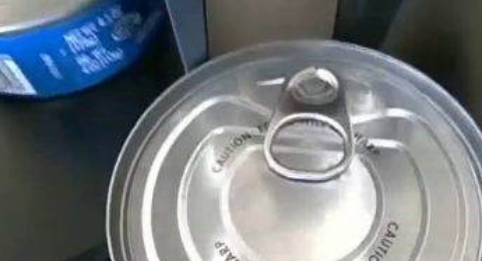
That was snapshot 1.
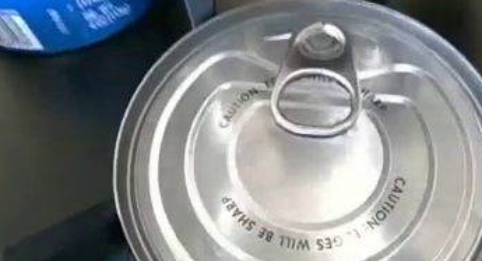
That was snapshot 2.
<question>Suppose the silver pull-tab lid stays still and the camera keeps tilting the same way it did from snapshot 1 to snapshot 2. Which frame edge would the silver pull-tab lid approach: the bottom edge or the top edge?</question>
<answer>the top edge</answer>
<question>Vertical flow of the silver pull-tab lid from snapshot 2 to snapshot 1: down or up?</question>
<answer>down</answer>
